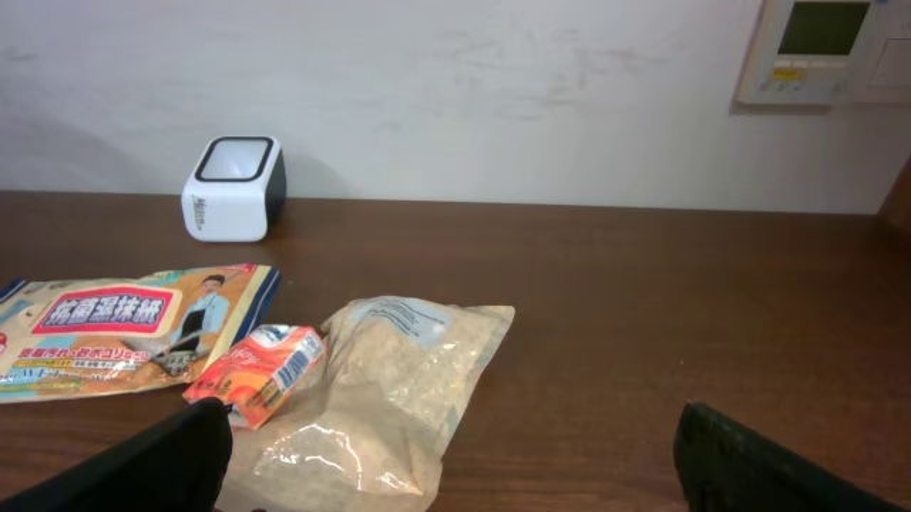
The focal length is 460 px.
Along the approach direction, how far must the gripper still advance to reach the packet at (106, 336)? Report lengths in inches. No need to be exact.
8 in

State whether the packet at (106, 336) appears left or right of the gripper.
left

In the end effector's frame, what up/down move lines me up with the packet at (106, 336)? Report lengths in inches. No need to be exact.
down 5 in

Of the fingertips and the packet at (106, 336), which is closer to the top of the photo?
the packet at (106, 336)

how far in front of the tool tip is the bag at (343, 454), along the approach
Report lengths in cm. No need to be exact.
10 cm

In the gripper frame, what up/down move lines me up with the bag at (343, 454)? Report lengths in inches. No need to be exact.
down 5 in

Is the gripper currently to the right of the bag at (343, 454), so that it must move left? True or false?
true

